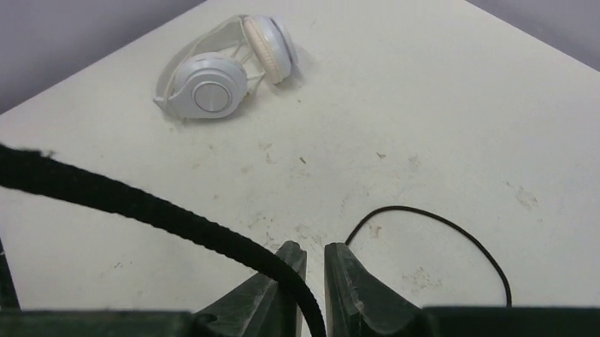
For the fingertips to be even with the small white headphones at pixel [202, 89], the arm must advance 31 centimeters.
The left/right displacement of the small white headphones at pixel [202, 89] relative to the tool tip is 14 centimeters left.
